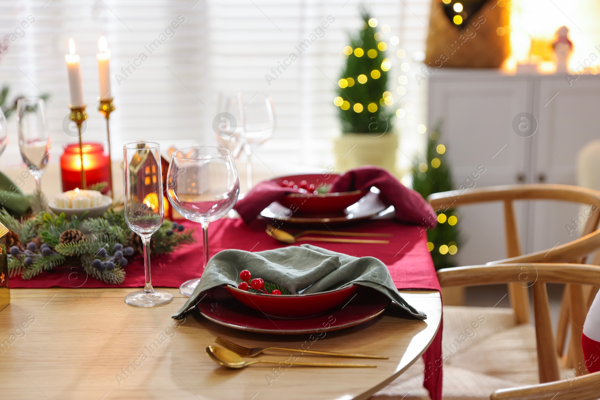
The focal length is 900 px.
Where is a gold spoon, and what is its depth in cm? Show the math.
Position in the image: (240, 361)
Edge pixels: (206, 353), (375, 367)
Size in pixels = √((375 - 206)² + (367 - 353)²) = 170 px
Real size ≈ 20.6 cm
Depth = focal length · real size / size in pixels = 900 · 20.6 / 170 = 109.1 cm
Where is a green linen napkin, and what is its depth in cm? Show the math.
Position in the image: (299, 271)
Edge pixels: (205, 270), (390, 277)
Size in pixels = √((390 - 205)² + (277 - 270)²) = 185 px
Real size ≈ 25.3 cm
Depth = focal length · real size / size in pixels = 900 · 25.3 / 185 = 123.1 cm
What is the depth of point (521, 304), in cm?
179.5
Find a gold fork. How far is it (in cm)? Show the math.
Position in the image: (260, 350)
Edge pixels: (215, 340), (387, 357)
Size in pixels = √((387 - 215)² + (357 - 340)²) = 173 px
Real size ≈ 21.4 cm
Depth = focal length · real size / size in pixels = 900 · 21.4 / 173 = 111.3 cm
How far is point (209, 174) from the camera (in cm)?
124.9
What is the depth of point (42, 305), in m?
1.258
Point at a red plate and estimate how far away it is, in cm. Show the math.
Position in the image: (264, 324)
Edge pixels: (201, 313), (387, 306)
Size in pixels = √((387 - 201)² + (313 - 306)²) = 186 px
Real size ≈ 24.3 cm
Depth = focal length · real size / size in pixels = 900 · 24.3 / 186 = 117.6 cm
